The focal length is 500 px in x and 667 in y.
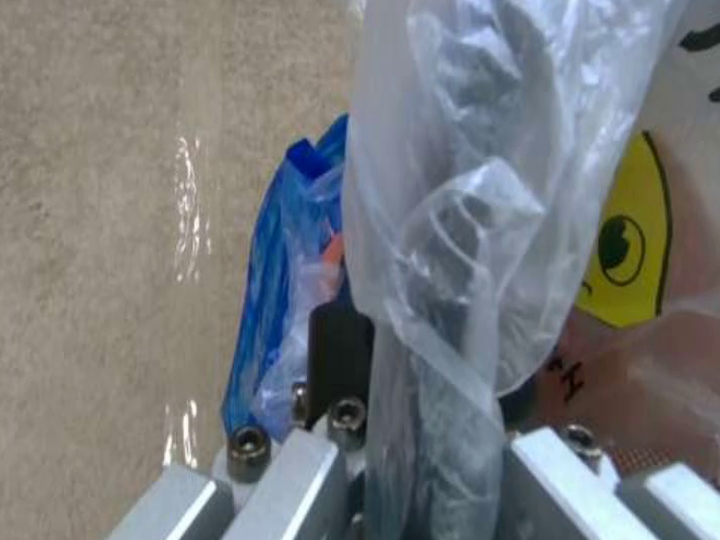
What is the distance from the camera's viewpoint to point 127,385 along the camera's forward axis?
37.1cm

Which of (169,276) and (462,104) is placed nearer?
(462,104)

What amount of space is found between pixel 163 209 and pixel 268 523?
15.57 inches

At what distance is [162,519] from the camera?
74 millimetres

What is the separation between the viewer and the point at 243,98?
48.1 centimetres

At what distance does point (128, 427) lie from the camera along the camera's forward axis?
0.361 m

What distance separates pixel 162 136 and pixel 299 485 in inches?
16.86

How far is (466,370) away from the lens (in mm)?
83

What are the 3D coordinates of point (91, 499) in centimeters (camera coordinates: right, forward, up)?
(-19.4, 33.9, -12.4)

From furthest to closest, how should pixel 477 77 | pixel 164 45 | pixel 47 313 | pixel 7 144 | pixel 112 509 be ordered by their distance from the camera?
1. pixel 164 45
2. pixel 7 144
3. pixel 47 313
4. pixel 112 509
5. pixel 477 77

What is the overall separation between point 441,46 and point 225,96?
17.24 inches

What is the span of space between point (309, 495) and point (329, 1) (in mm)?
528

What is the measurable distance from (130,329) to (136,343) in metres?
0.011

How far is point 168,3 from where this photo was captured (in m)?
0.508

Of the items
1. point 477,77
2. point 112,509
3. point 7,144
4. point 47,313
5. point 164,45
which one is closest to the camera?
point 477,77

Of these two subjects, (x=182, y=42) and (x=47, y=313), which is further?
(x=182, y=42)

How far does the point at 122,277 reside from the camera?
1.312ft

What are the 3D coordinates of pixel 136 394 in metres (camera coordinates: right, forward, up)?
(-0.173, 0.370, -0.072)

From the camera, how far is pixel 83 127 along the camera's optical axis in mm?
441

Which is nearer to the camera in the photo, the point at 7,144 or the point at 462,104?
the point at 462,104

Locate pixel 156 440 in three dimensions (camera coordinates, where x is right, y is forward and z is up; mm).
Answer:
(-154, 362, -97)

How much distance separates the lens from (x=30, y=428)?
348mm
